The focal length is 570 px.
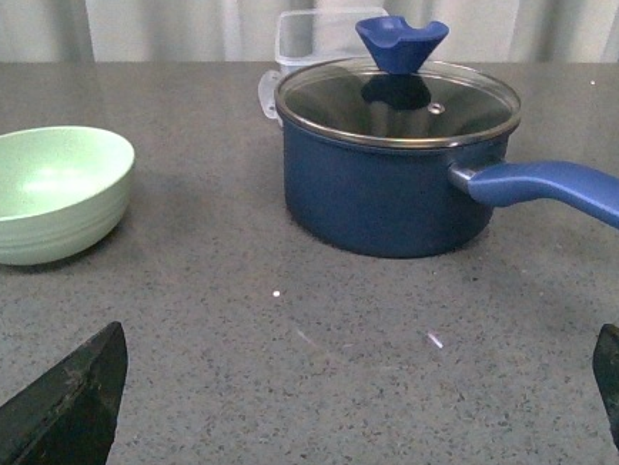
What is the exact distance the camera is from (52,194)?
1.420 ft

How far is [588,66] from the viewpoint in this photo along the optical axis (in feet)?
2.465

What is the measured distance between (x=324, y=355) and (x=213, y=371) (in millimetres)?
60

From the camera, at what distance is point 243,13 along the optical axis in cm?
73.2

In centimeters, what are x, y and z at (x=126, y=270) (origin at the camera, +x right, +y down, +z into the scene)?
(-12.0, 2.5, 37.2)

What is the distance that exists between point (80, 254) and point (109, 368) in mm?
320

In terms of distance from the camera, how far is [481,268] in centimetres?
37.6

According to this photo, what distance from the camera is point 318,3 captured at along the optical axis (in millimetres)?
729

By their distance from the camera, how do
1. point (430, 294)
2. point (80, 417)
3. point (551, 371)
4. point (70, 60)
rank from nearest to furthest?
point (80, 417)
point (551, 371)
point (430, 294)
point (70, 60)

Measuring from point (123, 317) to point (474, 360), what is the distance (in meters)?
0.201

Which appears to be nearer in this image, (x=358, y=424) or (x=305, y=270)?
(x=358, y=424)

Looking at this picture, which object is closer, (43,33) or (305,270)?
(305,270)

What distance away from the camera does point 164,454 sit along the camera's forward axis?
259mm

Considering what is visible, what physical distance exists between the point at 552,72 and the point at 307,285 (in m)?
0.542

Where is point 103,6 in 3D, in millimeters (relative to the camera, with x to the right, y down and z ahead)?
(-270, -296, 725)

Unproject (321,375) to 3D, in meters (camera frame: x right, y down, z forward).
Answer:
(0.006, 0.074, 0.298)

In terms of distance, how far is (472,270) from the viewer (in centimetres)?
37.5

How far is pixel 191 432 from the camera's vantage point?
269mm

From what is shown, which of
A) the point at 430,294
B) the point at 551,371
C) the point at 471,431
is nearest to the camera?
the point at 471,431

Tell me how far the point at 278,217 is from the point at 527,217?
188 millimetres

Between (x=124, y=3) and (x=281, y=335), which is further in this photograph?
(x=124, y=3)

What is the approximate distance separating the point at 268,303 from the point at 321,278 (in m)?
0.040

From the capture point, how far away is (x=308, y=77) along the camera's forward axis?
0.424m
